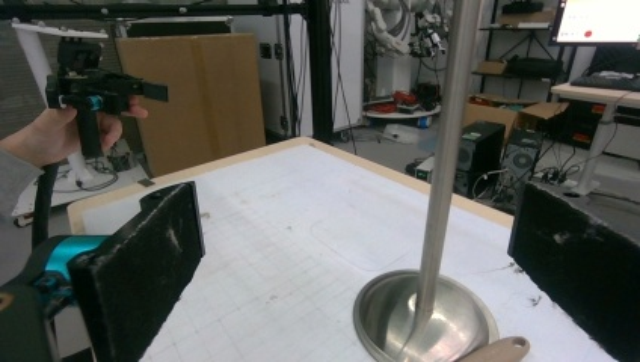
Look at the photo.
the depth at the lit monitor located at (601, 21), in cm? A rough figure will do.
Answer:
136 cm.
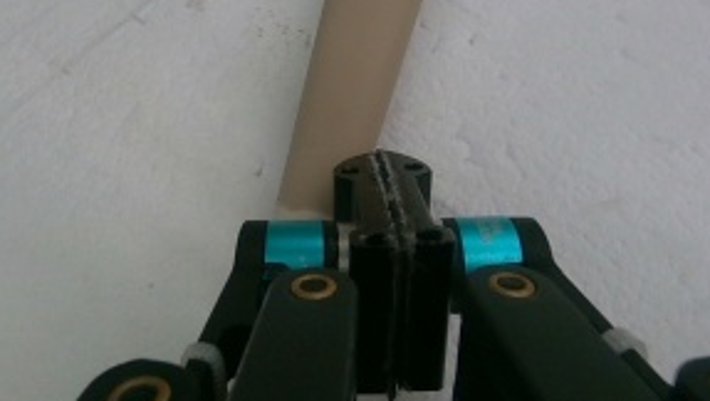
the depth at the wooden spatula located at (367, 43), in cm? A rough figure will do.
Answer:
12 cm.
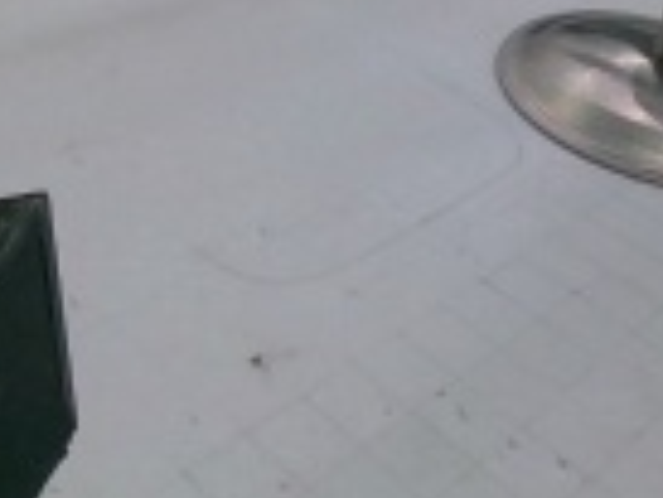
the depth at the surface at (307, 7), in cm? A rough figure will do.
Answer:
48 cm.
